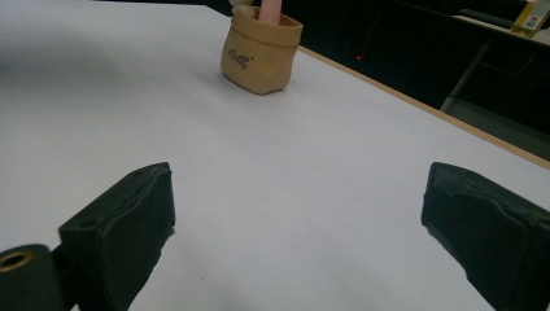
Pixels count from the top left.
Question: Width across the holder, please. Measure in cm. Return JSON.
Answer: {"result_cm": 8.0}

